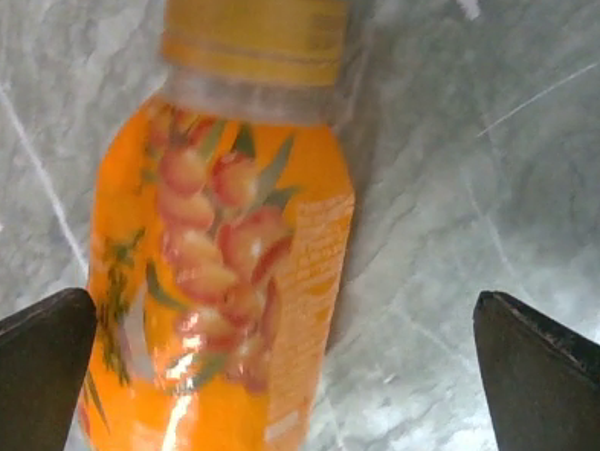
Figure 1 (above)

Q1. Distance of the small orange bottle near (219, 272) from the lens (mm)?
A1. About 142 millimeters from the camera.

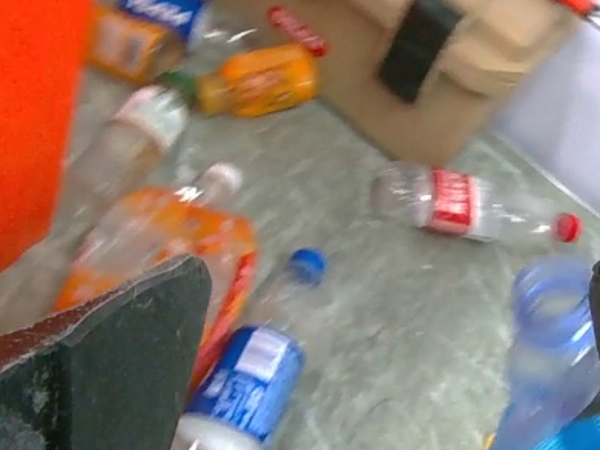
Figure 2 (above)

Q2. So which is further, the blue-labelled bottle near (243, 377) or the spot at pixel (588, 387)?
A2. Probably the blue-labelled bottle near (243, 377).

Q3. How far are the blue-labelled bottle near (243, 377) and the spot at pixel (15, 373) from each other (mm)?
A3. It's about 385 millimeters.

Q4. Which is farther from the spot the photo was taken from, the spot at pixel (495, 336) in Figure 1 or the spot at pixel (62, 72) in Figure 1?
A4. It would be the spot at pixel (62, 72) in Figure 1.

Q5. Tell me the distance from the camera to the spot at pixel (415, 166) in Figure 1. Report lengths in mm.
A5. Maybe 174 millimeters.

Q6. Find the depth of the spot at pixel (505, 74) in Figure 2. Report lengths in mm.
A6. Roughly 569 millimeters from the viewpoint.

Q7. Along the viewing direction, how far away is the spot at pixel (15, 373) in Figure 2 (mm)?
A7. About 91 millimeters from the camera.

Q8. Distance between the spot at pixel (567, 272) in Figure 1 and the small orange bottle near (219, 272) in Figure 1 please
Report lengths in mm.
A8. Just about 88 millimeters.

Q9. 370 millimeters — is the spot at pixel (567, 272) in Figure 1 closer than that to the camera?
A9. Yep

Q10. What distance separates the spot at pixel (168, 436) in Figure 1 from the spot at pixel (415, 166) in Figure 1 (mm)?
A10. About 90 millimeters, straight-line.

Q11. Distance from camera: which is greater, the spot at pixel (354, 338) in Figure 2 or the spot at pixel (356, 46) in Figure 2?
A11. The spot at pixel (356, 46) in Figure 2.

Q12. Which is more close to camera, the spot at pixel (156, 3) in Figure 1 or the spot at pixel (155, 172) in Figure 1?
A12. That would be the spot at pixel (155, 172) in Figure 1.

